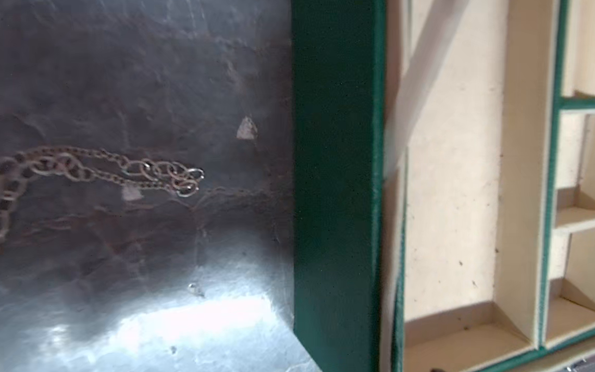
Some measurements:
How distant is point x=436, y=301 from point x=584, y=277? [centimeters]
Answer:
7.7cm
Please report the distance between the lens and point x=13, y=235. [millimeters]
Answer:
113mm
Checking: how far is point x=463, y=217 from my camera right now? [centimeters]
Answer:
13.6cm
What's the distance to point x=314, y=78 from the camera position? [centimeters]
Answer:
12.8cm
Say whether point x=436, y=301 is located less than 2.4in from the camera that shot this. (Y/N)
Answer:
N
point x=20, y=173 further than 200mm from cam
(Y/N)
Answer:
N
